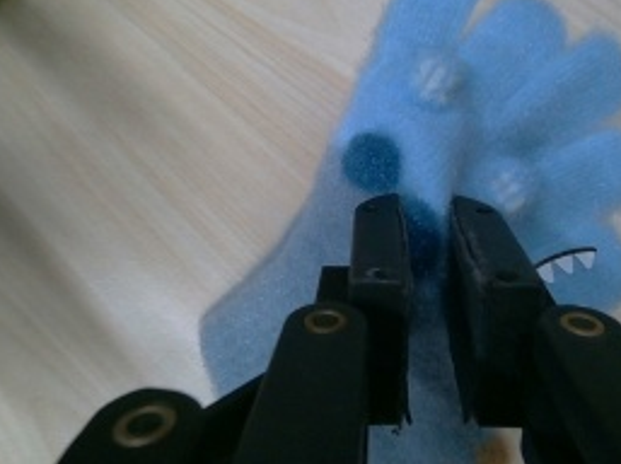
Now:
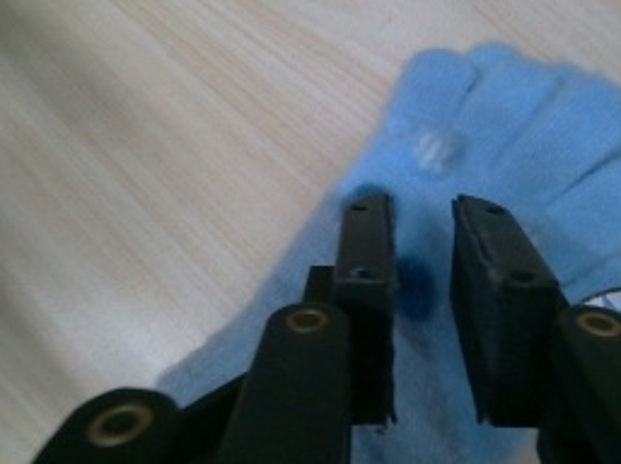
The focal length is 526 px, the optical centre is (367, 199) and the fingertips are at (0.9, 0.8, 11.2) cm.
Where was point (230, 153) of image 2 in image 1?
[233, 150]
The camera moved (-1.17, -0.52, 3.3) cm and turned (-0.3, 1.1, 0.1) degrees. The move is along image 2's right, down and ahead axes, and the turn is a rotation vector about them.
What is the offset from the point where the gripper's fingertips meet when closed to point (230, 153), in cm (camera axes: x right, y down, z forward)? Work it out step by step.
Match in image 1: (233, 150)
Lens distortion: small
Corrected for the turn = (233, 150) rotated by (0.3, -1.1, -0.1) degrees = (222, 147)
Shift in x = 222 - 230 = -8 px, too small to triangulate
Estimated depth ≈ 15.7 cm
Right of the camera = (x - centre x) * depth / focal length = (230 - 367) * 15.7 / 526 = -4.1 cm
Down from the camera = (y - centre y) * depth / focal length = (153 - 199) * 15.7 / 526 = -1.4 cm
From the fingertips = (right, down, depth) - fingertips = (-4.1, -1.4, 15.7) - (0.9, 0.8, 11.2) = (-5.0, -2.2, 4.5) cm
Between the fingers? no
